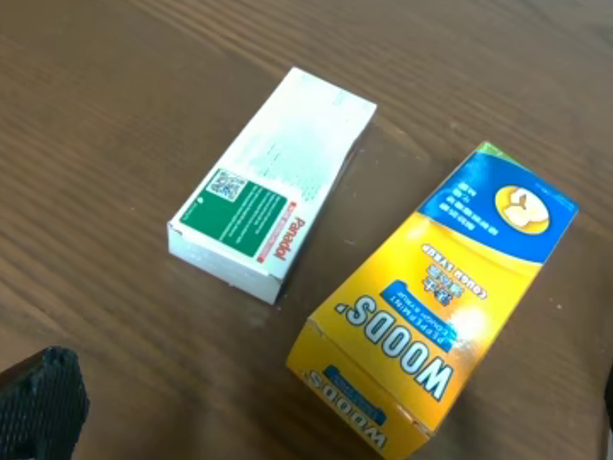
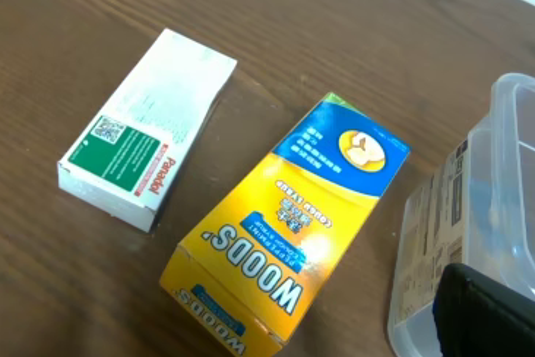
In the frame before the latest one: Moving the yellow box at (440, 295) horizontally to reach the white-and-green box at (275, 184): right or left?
left
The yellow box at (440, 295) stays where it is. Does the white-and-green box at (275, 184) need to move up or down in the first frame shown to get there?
down
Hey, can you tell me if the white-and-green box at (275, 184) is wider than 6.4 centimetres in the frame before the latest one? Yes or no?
no
